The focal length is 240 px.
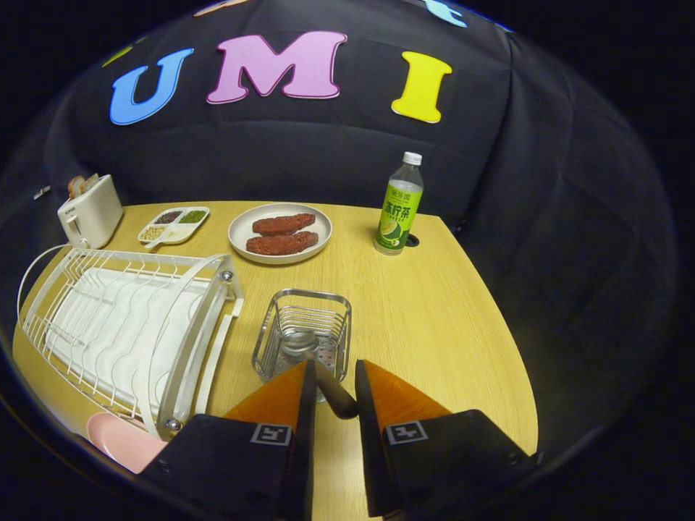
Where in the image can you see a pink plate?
[121, 441]

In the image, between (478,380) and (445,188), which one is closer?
(478,380)

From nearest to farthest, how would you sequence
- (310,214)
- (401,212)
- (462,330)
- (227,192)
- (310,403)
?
(310,403) → (462,330) → (401,212) → (310,214) → (227,192)

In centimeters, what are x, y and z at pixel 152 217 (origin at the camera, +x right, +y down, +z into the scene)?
(-49.6, -13.5, 44.6)

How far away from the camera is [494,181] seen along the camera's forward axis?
0.672 metres

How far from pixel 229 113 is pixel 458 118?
25.57 inches

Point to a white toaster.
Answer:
[90, 213]

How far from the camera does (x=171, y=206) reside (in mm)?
495

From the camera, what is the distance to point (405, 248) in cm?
44.8

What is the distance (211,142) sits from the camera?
0.487m

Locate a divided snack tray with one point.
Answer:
(174, 223)

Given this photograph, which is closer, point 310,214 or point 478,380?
point 478,380

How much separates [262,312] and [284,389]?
0.196 meters

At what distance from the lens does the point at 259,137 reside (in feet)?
1.677

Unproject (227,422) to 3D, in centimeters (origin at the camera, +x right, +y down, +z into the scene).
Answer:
(-4.4, 6.9, 6.0)

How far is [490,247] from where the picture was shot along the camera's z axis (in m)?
0.739

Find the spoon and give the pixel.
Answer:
[300,342]

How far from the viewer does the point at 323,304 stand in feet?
0.997

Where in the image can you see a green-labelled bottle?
(399, 206)

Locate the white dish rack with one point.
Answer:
(121, 325)

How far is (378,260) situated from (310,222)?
0.158 metres

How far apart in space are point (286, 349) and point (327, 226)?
0.283 meters

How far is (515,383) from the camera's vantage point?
22.6 centimetres
